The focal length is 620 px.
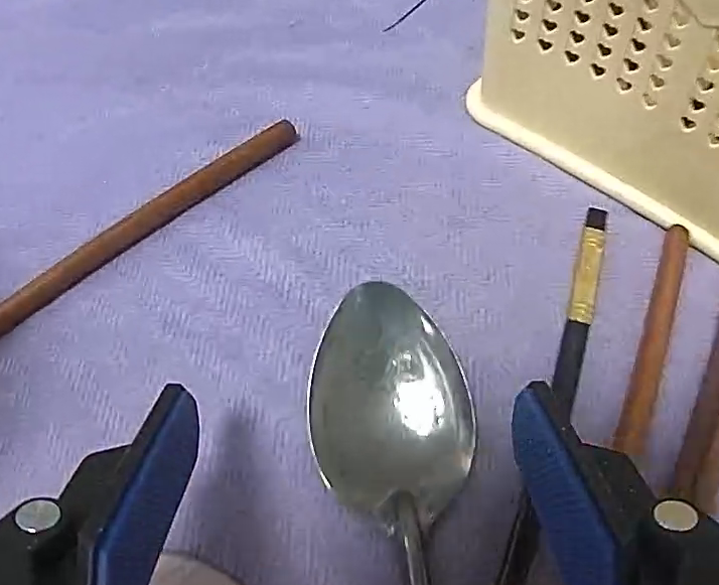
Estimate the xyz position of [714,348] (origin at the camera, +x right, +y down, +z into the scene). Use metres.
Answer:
(0.099, 0.018, 0.153)

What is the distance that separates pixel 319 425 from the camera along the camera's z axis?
13.7 cm

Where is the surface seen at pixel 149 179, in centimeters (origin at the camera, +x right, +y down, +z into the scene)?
(-6.6, -3.5, 18.5)

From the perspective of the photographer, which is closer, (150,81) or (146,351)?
(146,351)

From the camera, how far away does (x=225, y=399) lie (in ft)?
0.483

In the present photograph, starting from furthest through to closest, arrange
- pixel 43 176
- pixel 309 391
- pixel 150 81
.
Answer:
pixel 150 81, pixel 43 176, pixel 309 391

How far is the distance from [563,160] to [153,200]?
128mm

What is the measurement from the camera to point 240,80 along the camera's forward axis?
0.692 ft

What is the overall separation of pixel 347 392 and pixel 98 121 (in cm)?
13.7

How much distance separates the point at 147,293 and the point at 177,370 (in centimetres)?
2.5

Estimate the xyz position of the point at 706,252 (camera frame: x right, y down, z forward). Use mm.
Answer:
(108, -10, 171)

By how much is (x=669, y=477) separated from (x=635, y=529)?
0.236ft

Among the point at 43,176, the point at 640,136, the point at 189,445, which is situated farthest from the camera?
the point at 43,176

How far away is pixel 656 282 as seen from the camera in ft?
0.545

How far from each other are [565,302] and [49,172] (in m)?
0.167

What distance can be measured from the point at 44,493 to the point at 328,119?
5.66 inches

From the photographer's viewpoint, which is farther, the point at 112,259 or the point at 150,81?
the point at 150,81

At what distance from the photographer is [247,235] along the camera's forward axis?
0.173m

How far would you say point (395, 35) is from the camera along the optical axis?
22.7 centimetres

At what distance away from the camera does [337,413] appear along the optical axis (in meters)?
0.136

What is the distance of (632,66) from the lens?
153mm

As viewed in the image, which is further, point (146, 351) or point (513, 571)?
point (146, 351)

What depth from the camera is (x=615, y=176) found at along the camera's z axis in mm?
182
